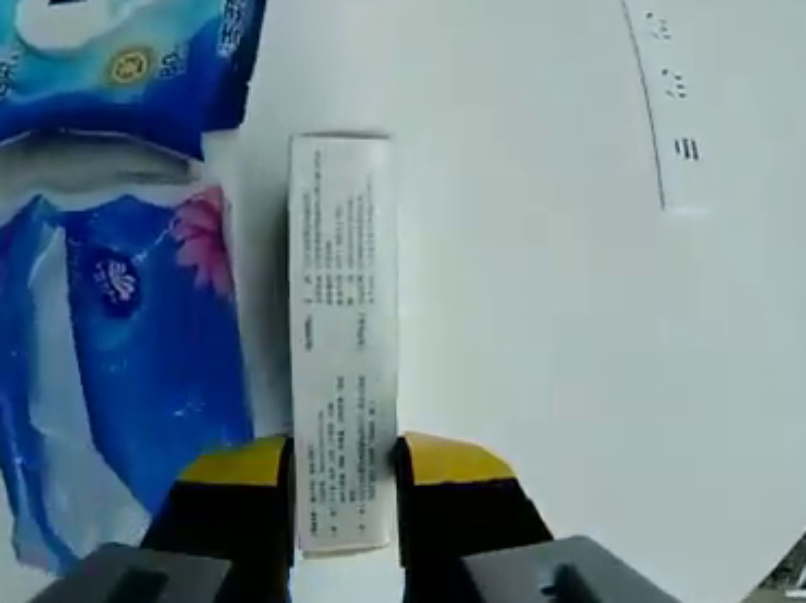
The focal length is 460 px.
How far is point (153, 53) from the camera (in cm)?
13.1
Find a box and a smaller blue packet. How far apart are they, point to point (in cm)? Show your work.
Box: at (340, 223), depth ≈ 10.9 cm
Smaller blue packet: at (99, 310), depth ≈ 10.7 cm
Offset across the image ≈ 6.7 cm
Depth offset = 10.9 - 10.7 = 0.2 cm
Total distance = √(offset across the image² + depth offset²) = √(6.7² + 0.2²) = 6.7 cm
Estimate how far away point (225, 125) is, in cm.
16.2
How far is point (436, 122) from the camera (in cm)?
18.9
